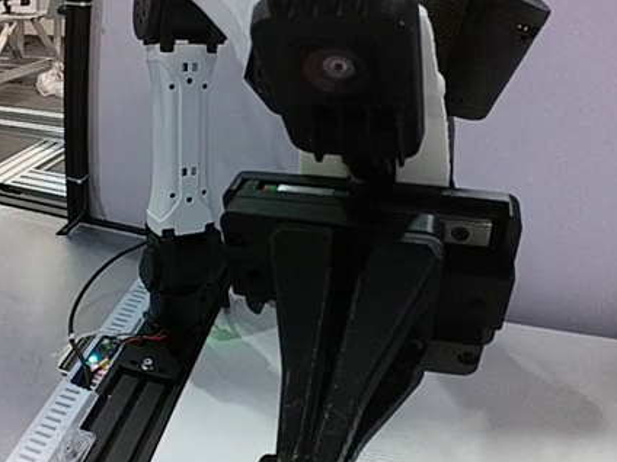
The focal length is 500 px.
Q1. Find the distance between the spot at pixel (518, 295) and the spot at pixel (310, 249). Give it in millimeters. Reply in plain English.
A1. From the spot at pixel (518, 295) to the spot at pixel (310, 249) it is 714 mm.

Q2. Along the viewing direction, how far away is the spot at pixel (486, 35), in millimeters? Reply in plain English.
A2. From where the picture was taken, the spot at pixel (486, 35) is about 174 mm away.

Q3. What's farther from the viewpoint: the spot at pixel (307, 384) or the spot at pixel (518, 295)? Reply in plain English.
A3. Comparing the spot at pixel (307, 384) with the spot at pixel (518, 295), the object at greater depth is the spot at pixel (518, 295).

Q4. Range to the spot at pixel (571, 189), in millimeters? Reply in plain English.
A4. The depth of the spot at pixel (571, 189) is 680 mm.

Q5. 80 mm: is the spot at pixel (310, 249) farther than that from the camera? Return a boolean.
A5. true

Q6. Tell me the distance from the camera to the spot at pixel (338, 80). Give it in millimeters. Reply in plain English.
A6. The distance from the camera to the spot at pixel (338, 80) is 109 mm.

